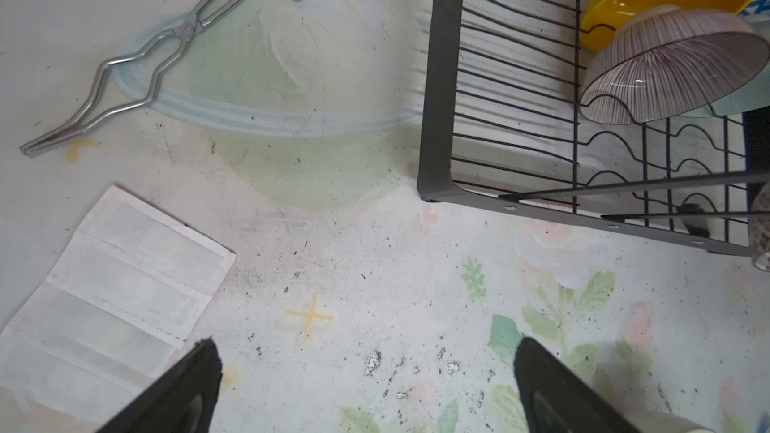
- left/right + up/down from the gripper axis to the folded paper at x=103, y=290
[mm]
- Shift 164 mm left and 50 mm down.
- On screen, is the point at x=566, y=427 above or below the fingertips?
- The point at x=566, y=427 appears below the fingertips in the image.
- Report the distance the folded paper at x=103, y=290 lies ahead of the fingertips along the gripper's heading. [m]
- The folded paper at x=103, y=290 is 0.081 m ahead.
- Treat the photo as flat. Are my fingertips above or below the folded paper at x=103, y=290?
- In the photo, the fingertips are below the folded paper at x=103, y=290.
